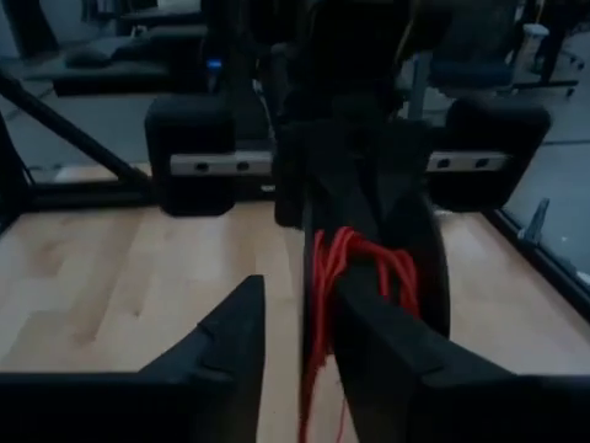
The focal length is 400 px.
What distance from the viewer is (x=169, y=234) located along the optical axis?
566 millimetres

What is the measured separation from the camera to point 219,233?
0.571 m

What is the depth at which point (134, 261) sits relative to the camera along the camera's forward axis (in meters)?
0.511

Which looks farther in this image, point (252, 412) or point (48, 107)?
point (48, 107)

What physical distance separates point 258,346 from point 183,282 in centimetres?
41.8

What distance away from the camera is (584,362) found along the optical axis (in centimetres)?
39.9

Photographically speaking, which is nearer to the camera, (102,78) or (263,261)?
(263,261)

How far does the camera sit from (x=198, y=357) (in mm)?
60

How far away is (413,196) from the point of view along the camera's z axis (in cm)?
16.6

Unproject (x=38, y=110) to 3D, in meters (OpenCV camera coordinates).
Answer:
(-0.365, -0.158, 0.535)

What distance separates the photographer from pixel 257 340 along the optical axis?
80 millimetres

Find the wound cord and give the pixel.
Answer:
[347,238]

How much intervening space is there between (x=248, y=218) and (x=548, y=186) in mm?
2409

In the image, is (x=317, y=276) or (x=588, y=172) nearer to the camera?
(x=317, y=276)

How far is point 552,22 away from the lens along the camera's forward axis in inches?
133.19

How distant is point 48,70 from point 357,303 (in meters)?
1.090

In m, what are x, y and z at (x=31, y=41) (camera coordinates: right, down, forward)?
(-3.387, -2.315, 4.814)

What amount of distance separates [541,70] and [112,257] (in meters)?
4.139
